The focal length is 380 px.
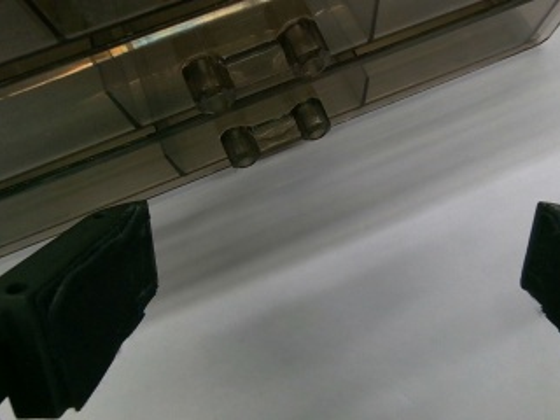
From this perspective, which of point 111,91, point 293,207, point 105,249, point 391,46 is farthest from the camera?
point 293,207

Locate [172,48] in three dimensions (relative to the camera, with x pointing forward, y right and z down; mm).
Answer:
(89, -24, -37)

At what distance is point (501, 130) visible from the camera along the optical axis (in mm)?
138

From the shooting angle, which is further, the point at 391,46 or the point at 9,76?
the point at 391,46

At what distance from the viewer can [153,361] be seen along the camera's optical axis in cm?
12.9

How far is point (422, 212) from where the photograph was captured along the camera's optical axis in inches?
5.21

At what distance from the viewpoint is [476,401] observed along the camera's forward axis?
11.4 cm

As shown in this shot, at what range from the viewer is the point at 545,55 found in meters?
0.144

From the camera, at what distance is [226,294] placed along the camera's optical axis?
13.2cm

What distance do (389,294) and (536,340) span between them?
5.0 centimetres

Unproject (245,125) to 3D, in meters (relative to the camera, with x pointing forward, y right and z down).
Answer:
(0.125, -0.011, -0.028)

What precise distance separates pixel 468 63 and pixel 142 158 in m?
0.125

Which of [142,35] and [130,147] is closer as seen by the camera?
[142,35]

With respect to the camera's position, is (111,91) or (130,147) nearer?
(111,91)

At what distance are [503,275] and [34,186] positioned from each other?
0.493 ft

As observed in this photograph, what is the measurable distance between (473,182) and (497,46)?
5.4cm

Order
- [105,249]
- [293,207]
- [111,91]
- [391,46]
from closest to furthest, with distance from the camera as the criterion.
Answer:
[105,249], [111,91], [391,46], [293,207]

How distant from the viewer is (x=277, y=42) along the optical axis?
0.313ft

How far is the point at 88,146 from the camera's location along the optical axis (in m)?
0.110

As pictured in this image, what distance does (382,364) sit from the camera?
0.395 ft

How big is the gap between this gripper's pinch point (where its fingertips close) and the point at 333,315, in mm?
37

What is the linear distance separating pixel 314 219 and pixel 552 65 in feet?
0.378

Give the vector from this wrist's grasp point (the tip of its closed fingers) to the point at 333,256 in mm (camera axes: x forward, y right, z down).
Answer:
(22, -1, 14)

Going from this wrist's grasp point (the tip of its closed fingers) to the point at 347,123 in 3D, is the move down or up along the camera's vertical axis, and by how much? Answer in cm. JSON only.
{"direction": "up", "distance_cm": 3.6}

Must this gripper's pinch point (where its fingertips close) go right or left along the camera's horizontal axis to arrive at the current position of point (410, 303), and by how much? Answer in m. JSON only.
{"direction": "right", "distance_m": 0.024}

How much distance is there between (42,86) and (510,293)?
0.145 m

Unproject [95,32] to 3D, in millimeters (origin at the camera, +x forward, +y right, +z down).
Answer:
(80, -37, -36)
